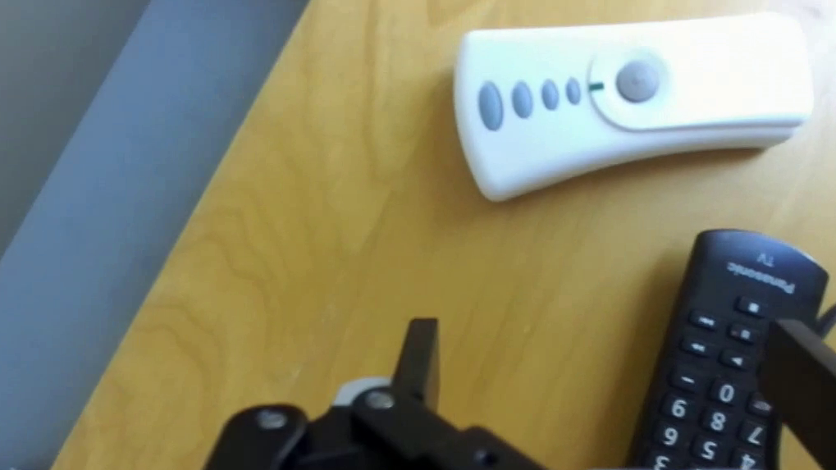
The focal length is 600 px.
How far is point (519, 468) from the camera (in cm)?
8.9
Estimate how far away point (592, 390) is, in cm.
24.0
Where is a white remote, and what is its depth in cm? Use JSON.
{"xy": [635, 94], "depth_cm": 20.9}
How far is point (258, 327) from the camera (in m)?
0.24
